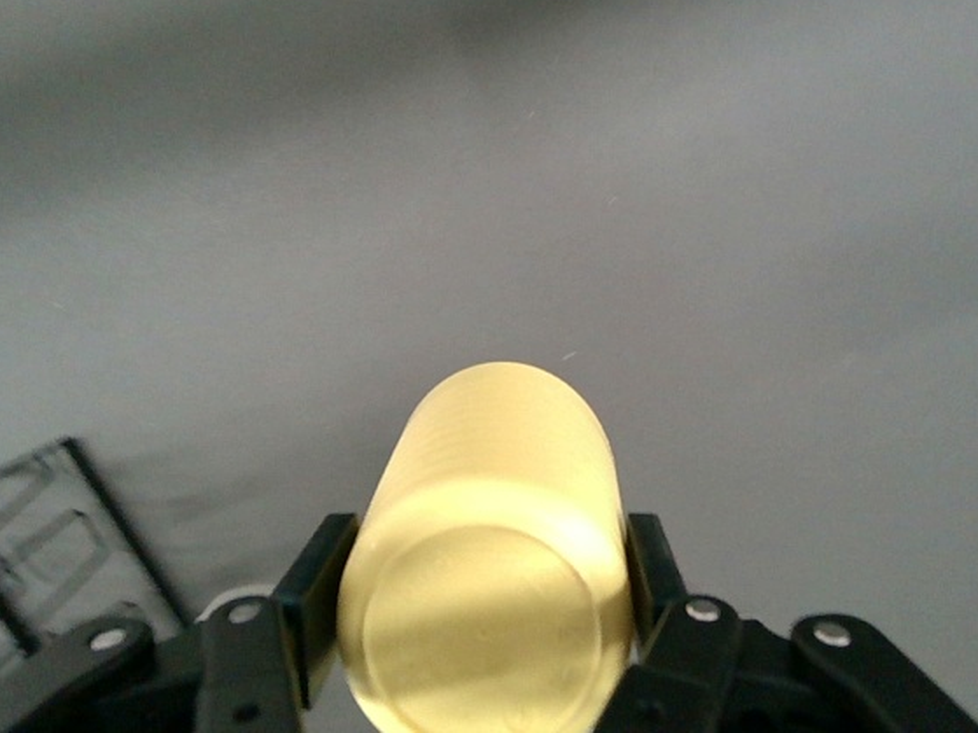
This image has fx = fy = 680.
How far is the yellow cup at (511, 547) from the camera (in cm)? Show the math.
True size ≈ 5.4 cm
Edges: (354, 547), (623, 547)
Size in the image = 623 − 354 = 269 px
Depth = focal length × true size ÷ size in the image = 680 × 5.4 ÷ 269 = 13.7 cm
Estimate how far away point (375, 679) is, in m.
0.135
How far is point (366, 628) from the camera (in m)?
0.134
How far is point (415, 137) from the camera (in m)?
0.484
